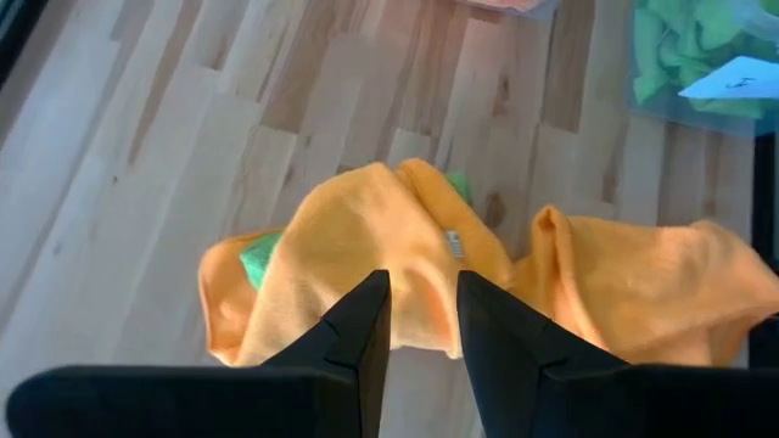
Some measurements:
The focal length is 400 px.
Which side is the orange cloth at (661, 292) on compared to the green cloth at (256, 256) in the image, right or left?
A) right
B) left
A
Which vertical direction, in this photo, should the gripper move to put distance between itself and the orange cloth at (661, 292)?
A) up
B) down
A
